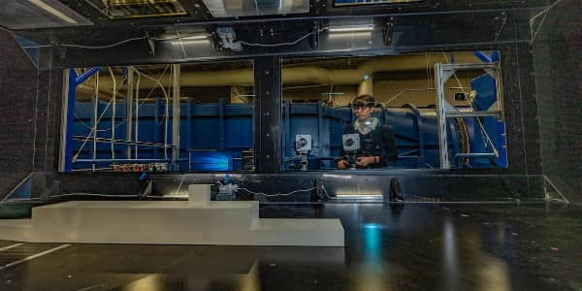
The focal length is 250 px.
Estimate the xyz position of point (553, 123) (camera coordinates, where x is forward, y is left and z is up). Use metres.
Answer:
(1.15, -1.22, 0.10)

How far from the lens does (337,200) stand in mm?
1168

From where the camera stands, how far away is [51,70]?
1.39 m

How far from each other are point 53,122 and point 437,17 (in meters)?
2.09

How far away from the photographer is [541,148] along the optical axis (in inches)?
45.6

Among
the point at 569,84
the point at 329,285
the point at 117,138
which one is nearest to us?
the point at 329,285

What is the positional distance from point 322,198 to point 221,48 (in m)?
0.96

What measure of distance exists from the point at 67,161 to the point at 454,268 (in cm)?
178

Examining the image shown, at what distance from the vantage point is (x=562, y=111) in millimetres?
1129

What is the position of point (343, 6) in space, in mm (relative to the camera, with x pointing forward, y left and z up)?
(1131, -242, 638)

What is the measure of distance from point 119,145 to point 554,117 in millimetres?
3558

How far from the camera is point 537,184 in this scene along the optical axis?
114 centimetres

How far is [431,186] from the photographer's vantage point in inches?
46.0

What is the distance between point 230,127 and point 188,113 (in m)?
0.47

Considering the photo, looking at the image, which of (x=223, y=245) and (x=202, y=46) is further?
(x=202, y=46)

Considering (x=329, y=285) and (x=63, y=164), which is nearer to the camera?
(x=329, y=285)

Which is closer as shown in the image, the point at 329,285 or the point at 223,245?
the point at 329,285

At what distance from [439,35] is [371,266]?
50.9 inches

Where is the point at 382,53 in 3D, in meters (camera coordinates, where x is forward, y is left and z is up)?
(1.30, -0.48, 0.48)

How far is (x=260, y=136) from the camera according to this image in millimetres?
1275

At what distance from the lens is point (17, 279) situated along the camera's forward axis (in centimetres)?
40

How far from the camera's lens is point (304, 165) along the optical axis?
1.44m

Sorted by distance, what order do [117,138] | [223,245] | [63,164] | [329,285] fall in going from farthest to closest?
[117,138]
[63,164]
[223,245]
[329,285]
